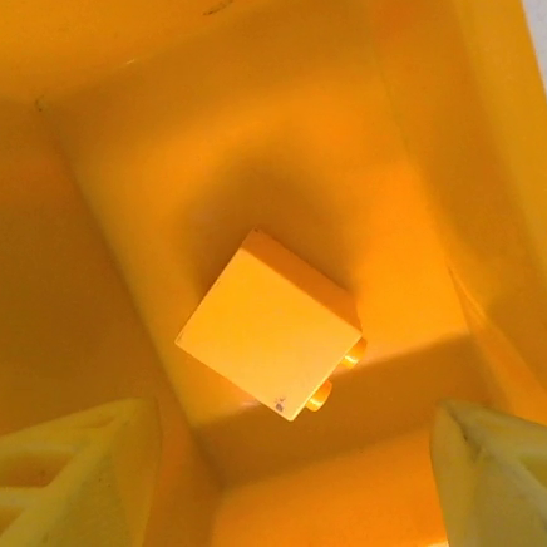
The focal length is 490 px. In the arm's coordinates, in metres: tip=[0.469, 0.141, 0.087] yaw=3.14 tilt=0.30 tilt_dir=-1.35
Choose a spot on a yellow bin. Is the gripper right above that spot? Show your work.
Yellow bin: at (481, 196)
Where the gripper would land: (305, 357)
Gap right in the image: about 0.035 m
Gap up in the image: about 0.043 m
Image right, in the arm's axes = (cos(yaw), sin(yaw)) = (cos(3.14), sin(3.14)) = (-1.000, 0.002)
Image up, in the arm's axes = (-sin(yaw), cos(yaw)) = (-0.002, -1.000)
Move = gap right * image right + gap up * image up = 0.035 * (-1.000, 0.002) + 0.043 * (-0.002, -1.000) = (-0.035, -0.043) m
New position = tip + move = (0.469, 0.141) + (-0.035, -0.043) = (0.434, 0.098) m
Length of the move = sqrt((-0.035)^2 + (-0.043)^2) = 0.055 m
Lined up (within 0.02 m)? 0.055 >= 0.02, so no
